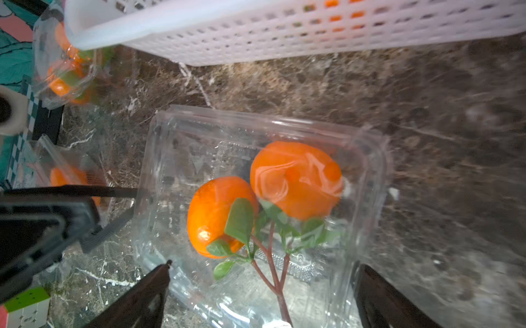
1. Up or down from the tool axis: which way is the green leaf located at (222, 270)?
down
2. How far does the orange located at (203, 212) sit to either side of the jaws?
left 41 mm
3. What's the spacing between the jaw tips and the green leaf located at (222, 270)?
69 mm
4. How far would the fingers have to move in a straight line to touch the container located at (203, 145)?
163 mm
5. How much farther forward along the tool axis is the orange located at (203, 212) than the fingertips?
42 mm
